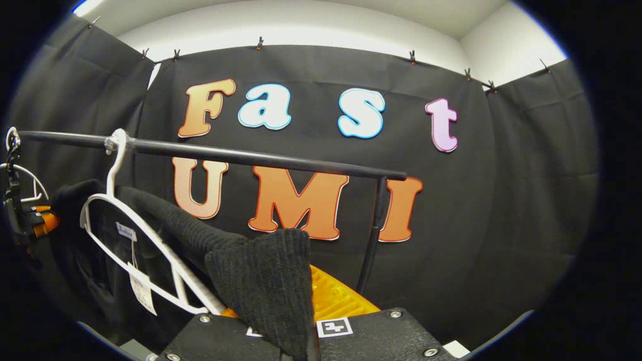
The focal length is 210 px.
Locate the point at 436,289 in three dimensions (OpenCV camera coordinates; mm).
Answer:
(603, 619, 742)

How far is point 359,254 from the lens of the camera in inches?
29.25

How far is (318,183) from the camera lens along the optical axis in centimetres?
74.1

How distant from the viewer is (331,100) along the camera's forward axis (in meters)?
0.78

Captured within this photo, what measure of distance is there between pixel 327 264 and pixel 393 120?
2.346 ft

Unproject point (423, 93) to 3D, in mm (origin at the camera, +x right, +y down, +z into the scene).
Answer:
(504, -452, 779)

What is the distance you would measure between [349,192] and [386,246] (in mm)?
301

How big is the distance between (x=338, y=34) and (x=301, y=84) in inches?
18.27

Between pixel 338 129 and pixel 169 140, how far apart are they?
809 millimetres

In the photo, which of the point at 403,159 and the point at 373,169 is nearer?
the point at 373,169

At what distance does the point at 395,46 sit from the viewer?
81.2 cm

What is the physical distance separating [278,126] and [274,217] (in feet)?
1.36

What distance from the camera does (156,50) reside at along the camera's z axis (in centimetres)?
69.5

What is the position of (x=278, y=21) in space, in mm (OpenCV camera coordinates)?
(-207, -1074, 813)

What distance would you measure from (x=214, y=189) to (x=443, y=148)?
1.01 meters

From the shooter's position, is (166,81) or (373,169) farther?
(166,81)

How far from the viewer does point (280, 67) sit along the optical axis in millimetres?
788

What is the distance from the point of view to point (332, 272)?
2.443 feet

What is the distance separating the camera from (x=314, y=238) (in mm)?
742

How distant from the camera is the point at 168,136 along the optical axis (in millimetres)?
761
